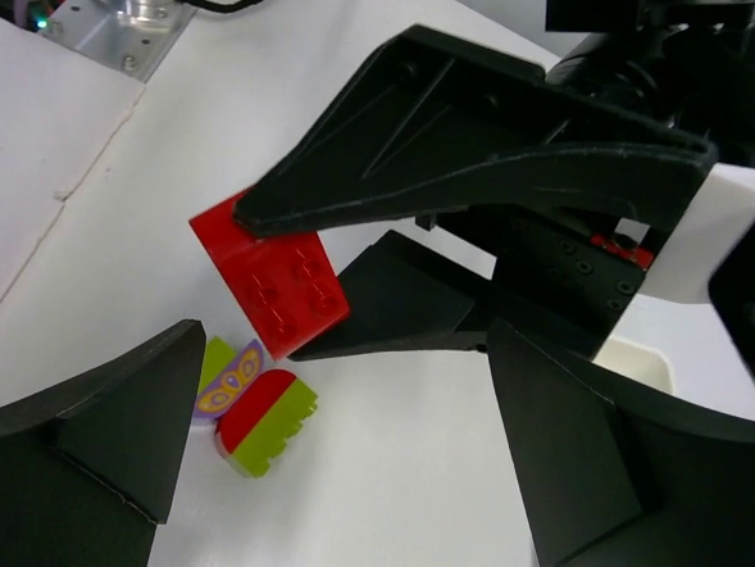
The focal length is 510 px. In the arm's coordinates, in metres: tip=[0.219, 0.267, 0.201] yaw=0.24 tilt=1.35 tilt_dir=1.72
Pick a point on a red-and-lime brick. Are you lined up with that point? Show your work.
Red-and-lime brick: pixel (265, 420)
Spot straight below the gripper: (233, 434)
Error right in the picture ≈ 0.019 m
Error up in the picture ≈ 0.010 m
Picture right, in the arm's axes = (cos(yaw), sin(yaw)) = (cos(0.24), sin(0.24)) = (0.971, 0.238)
Picture up, in the arm's axes = (-sin(yaw), cos(yaw)) = (-0.238, 0.971)
Move = error right · picture right + error up · picture up = 0.019 · (0.971, 0.238) + 0.010 · (-0.238, 0.971) = (0.016, 0.014) m
Target = tip + move = (0.219, 0.267) + (0.016, 0.014) = (0.235, 0.281) m
Distance to move = √(0.016² + 0.014²) = 0.021 m
Lined up (within 0.02 m)? 0.021 ≥ 0.02, so no
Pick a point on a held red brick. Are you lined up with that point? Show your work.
Held red brick: pixel (271, 287)
Spot straight below the gripper: (233, 434)
Error right in the picture ≈ -0.022 m (measured in the arm's xy plane; from this camera angle, the point appears right of the landing spot)
Error up in the picture ≈ 0.014 m
Picture right, in the arm's axes = (cos(yaw), sin(yaw)) = (cos(0.24), sin(0.24)) = (0.971, 0.238)
Picture up, in the arm's axes = (-sin(yaw), cos(yaw)) = (-0.238, 0.971)
Move = error right · picture right + error up · picture up = -0.022 · (0.971, 0.238) + 0.014 · (-0.238, 0.971) = (-0.025, 0.008) m
Target = tip + move = (0.219, 0.267) + (-0.025, 0.008) = (0.194, 0.275) m
Distance to move = √((-0.025)² + 0.008²) = 0.026 m
Lined up (within 0.02 m)? 0.026 ≥ 0.02, so no
